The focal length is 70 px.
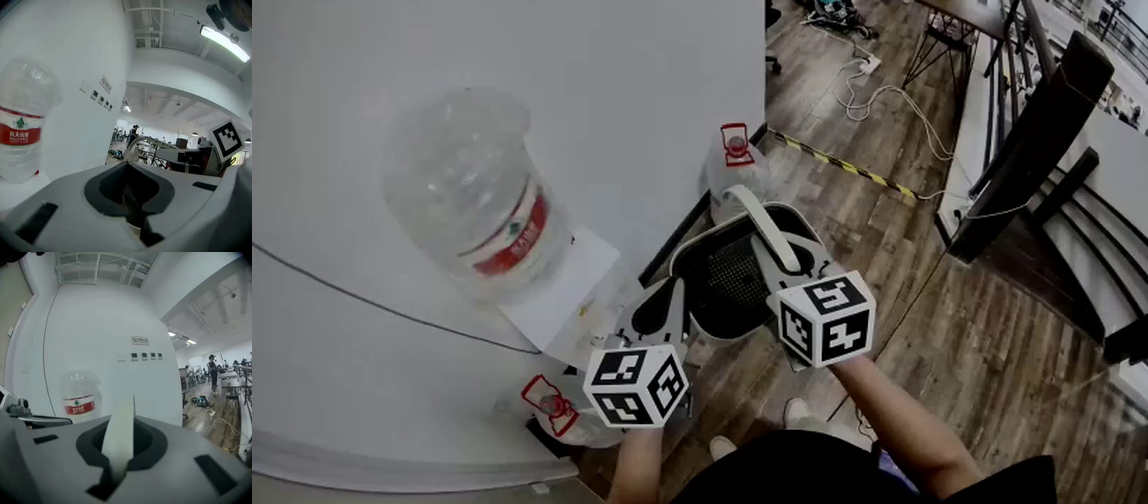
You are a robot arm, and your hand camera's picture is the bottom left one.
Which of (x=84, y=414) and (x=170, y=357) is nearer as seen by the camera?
(x=84, y=414)

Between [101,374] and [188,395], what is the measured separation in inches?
148.04

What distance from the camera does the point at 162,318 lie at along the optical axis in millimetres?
997

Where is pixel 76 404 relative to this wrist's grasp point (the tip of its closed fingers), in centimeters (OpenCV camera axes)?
(-26.7, 9.7, 24.8)

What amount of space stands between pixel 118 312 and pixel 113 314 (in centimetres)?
9.5

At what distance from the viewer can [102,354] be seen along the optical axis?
0.673 meters

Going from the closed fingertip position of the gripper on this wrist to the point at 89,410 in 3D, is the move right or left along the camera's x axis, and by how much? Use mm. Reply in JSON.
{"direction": "left", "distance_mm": 208}

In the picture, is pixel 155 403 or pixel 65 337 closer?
pixel 65 337

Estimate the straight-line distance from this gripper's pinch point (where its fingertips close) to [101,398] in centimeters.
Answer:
58.1

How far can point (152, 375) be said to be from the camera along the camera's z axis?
84.3cm

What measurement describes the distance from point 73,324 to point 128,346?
659mm

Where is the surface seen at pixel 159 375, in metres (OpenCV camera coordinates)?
(0.430, -0.028, 0.885)

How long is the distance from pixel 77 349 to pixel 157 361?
2.983ft

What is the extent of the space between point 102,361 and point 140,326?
2.325 feet

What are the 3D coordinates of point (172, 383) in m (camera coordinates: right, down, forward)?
(0.661, 0.072, 0.957)

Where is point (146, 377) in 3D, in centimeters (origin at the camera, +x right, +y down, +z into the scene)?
(23.5, -0.8, 81.5)

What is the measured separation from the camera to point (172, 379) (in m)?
0.964

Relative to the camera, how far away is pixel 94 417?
0.446 meters

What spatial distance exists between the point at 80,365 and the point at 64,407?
38.3cm

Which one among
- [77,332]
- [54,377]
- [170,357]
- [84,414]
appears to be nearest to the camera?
[84,414]

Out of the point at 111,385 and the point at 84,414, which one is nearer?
the point at 84,414

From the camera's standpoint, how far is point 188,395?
108.13 inches

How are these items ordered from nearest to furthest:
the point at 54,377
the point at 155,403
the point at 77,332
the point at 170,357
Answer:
the point at 54,377 < the point at 77,332 < the point at 155,403 < the point at 170,357

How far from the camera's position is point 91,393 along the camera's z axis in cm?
43.4

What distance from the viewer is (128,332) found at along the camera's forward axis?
797mm

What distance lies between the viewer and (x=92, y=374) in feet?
1.537

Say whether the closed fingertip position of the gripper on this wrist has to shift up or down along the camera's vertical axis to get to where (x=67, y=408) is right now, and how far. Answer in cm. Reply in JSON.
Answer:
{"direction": "down", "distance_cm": 12.6}
